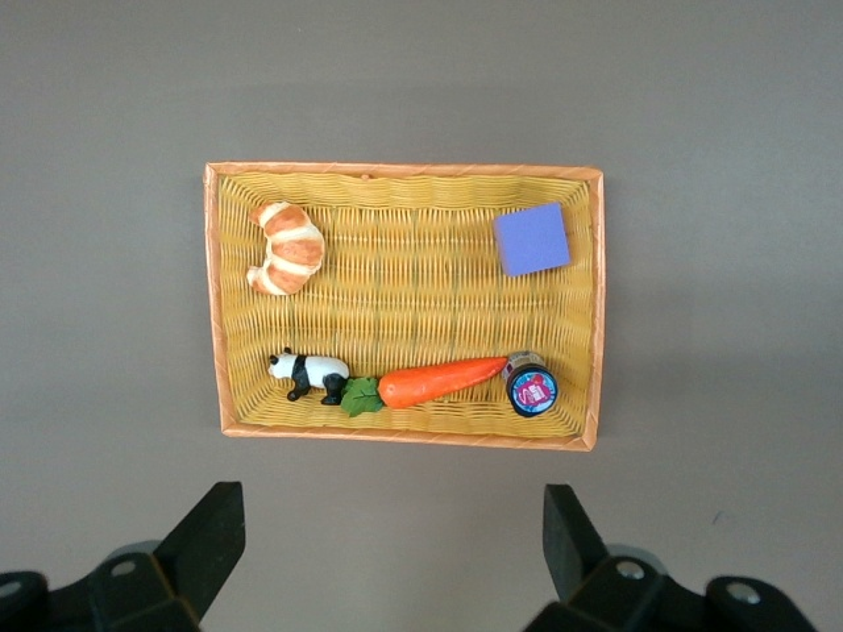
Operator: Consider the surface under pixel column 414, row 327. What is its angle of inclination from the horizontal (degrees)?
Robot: 2 deg
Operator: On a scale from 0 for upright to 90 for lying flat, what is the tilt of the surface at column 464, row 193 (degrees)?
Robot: 26 deg
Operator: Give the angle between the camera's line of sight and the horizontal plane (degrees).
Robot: 83 deg
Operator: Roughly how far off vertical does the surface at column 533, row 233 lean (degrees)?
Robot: 87 deg
